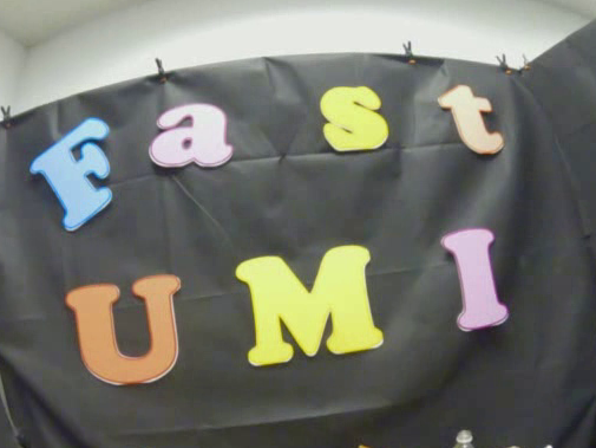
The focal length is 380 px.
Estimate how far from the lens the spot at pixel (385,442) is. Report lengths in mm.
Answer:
Around 792 mm.
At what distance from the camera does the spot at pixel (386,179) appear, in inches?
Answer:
39.4 in, roughly.
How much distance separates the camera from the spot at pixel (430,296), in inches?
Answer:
The camera is 35.8 in from the spot at pixel (430,296).
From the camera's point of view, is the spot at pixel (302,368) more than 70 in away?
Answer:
no
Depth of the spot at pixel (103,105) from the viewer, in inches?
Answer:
That's 40.2 in.
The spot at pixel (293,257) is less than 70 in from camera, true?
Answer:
yes
